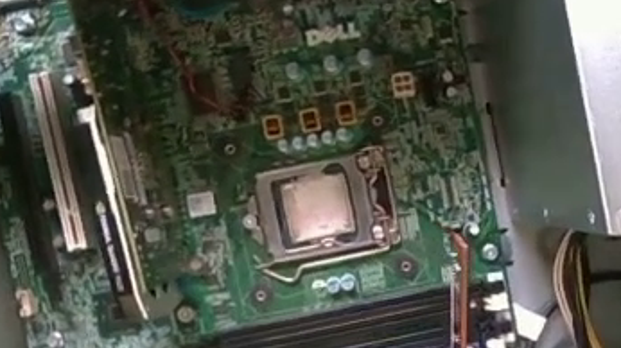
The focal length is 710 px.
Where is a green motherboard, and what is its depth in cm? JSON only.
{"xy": [286, 162], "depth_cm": 35.7}
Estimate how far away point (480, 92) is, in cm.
36.8
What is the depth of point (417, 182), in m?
0.361
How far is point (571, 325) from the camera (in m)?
0.370
